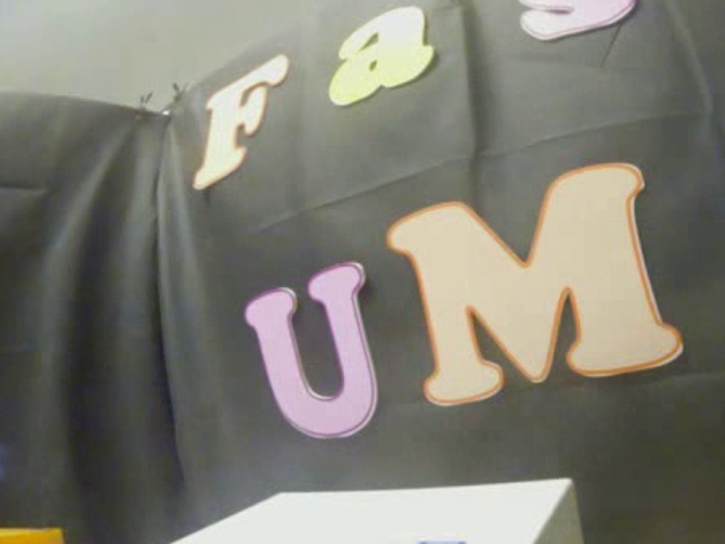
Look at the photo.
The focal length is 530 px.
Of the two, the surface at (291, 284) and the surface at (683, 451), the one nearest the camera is the surface at (683, 451).
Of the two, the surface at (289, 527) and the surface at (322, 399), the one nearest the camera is the surface at (289, 527).
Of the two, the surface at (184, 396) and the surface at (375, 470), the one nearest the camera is the surface at (375, 470).
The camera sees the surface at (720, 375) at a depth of 54 cm.
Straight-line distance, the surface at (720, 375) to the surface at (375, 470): 58 cm.
